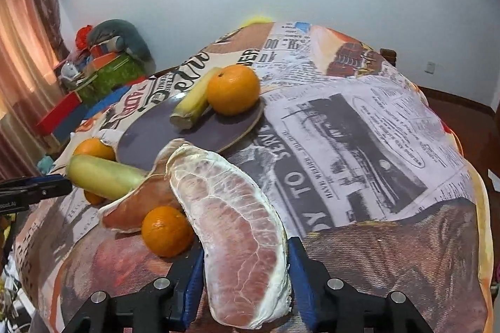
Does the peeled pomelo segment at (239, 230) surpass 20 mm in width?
yes
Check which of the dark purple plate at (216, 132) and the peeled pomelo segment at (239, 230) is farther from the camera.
dark purple plate
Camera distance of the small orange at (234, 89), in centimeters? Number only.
22.0
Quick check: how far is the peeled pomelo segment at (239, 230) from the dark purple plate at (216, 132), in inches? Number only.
6.5
